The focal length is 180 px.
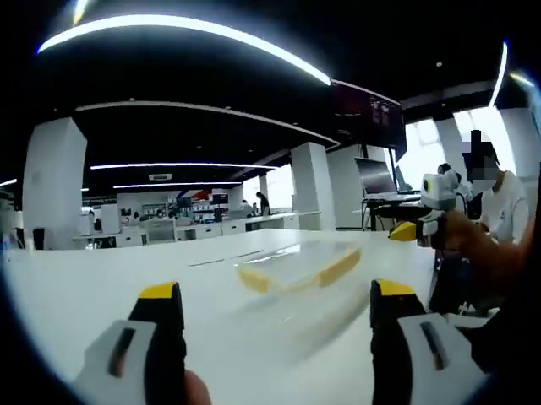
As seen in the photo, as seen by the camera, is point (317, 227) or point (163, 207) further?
point (163, 207)

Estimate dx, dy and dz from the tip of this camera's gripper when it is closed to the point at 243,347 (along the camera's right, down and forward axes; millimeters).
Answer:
(-34, 117, 27)

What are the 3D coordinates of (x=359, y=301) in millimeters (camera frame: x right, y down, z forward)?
(129, 154, 220)

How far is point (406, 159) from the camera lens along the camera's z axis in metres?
3.57

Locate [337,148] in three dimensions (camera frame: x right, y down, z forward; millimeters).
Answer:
(1928, -1627, 5117)

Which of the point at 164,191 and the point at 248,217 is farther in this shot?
the point at 164,191

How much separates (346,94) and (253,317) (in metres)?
1.03

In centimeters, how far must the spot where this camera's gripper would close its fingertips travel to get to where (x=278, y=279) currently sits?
7.5

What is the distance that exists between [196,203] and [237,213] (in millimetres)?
2508

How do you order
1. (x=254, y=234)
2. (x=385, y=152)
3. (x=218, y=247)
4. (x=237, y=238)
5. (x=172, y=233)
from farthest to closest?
(x=385, y=152), (x=172, y=233), (x=254, y=234), (x=237, y=238), (x=218, y=247)

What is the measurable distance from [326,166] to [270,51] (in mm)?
3682

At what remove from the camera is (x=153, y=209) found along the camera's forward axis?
5246 millimetres

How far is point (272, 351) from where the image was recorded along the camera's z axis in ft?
0.47

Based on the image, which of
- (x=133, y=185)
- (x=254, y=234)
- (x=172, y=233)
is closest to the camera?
(x=254, y=234)

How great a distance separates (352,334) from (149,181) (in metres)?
6.68

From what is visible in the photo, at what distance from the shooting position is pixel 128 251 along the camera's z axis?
655 millimetres

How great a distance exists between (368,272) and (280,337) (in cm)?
24.4

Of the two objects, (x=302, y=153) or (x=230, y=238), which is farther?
(x=302, y=153)

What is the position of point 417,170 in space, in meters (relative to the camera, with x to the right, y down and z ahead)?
(3.525, -0.762, 3.349)

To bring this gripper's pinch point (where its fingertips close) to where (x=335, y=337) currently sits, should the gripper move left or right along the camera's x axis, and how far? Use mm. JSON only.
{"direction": "right", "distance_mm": 72}

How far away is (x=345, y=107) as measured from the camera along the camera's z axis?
0.80 meters

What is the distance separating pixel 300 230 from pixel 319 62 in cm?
237.1

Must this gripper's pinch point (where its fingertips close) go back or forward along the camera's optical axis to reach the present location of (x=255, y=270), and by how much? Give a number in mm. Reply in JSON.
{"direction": "forward", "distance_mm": 98}

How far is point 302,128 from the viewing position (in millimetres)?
3732

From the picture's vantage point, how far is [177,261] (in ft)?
1.77

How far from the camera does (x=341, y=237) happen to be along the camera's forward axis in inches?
28.47

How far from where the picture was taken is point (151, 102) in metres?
1.92
